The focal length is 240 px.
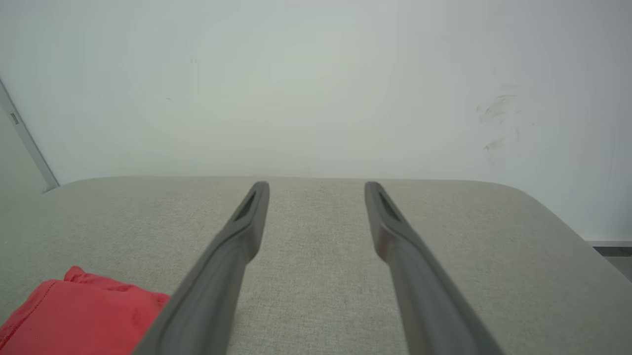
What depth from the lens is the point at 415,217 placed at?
1.227ft

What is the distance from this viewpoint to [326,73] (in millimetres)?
576

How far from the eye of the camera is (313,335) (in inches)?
8.90

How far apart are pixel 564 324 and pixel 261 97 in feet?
2.148

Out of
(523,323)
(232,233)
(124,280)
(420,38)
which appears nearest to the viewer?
(232,233)

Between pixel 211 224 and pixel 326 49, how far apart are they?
0.450 m

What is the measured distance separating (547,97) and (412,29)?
34.8 cm

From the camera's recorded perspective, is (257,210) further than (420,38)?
No

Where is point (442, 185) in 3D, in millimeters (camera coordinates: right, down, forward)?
(248, 20, 467)

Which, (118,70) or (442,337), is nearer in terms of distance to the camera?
(442,337)

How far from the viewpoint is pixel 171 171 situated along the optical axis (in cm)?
75.9

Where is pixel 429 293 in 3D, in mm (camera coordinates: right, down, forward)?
(29, 30, 61)

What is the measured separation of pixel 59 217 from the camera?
42.7 cm

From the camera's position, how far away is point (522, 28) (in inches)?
18.88

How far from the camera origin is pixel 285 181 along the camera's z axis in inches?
20.22

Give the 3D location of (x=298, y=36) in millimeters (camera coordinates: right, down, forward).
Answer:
(-38, -321, 550)

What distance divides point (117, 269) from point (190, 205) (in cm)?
14.9

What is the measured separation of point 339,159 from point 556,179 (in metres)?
0.567

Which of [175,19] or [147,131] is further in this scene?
[147,131]

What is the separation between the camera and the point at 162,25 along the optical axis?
57.9cm

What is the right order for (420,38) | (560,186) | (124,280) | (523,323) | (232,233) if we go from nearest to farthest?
(232,233) < (523,323) < (124,280) < (420,38) < (560,186)

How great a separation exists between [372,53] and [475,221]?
41.1 centimetres

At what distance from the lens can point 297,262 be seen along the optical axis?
301mm
